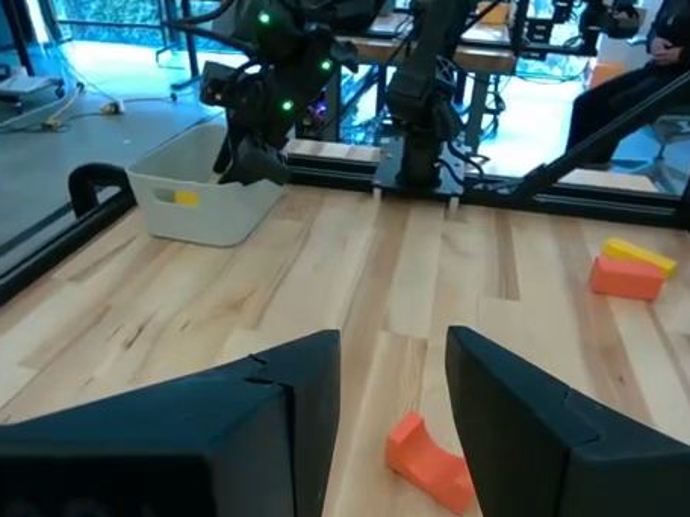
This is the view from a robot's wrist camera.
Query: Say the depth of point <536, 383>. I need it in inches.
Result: 3.0 inches
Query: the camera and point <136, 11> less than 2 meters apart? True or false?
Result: False
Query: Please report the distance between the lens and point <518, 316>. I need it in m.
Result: 0.483 meters
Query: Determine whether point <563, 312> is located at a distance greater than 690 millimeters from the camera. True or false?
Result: False
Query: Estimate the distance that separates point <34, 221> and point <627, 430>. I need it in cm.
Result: 264.2 centimeters
